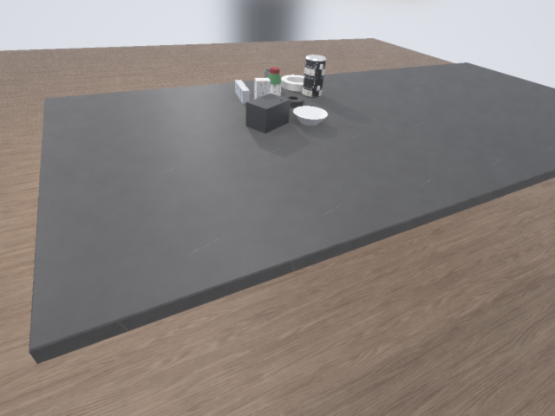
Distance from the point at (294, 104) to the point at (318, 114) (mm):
107 millimeters
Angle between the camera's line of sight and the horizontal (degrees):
37 degrees
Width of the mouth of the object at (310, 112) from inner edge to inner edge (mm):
92 millimeters
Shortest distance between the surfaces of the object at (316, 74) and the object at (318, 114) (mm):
164 millimeters
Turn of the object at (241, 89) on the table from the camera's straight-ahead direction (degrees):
21 degrees
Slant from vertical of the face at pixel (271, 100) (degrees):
89 degrees
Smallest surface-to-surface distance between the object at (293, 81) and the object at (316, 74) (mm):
11 millimeters
